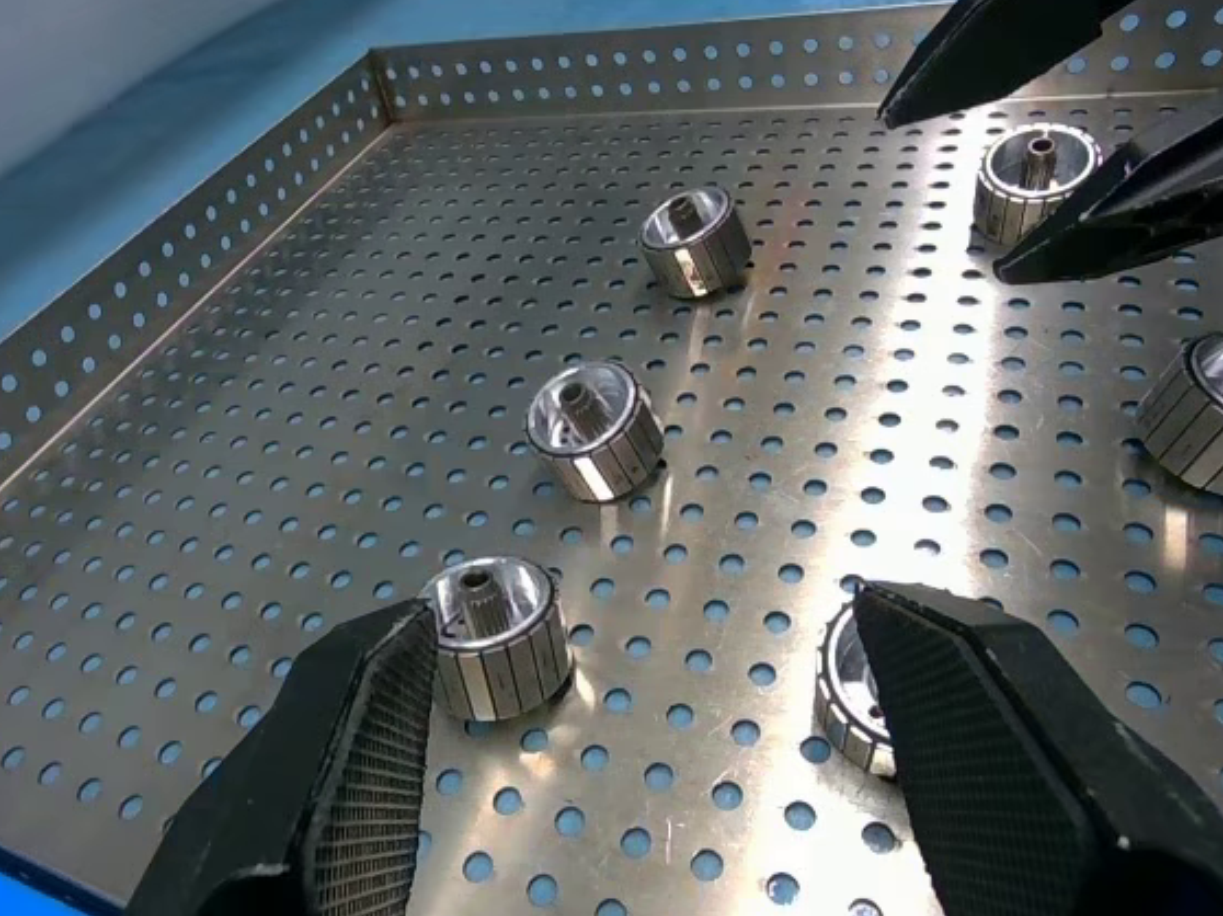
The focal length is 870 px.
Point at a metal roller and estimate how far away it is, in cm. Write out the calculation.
Position in the image: (503, 643)
Edge pixels: (486, 556), (509, 717)
Size in pixels = √((509 - 486)² + (717 - 556)²) = 163 px
Physical size ≈ 4.2 cm
Depth = focal length · physical size / size in pixels = 870 · 4.2 / 163 = 22.4 cm
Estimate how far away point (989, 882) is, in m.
0.07
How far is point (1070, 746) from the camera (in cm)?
6.7
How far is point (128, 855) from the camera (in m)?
0.23
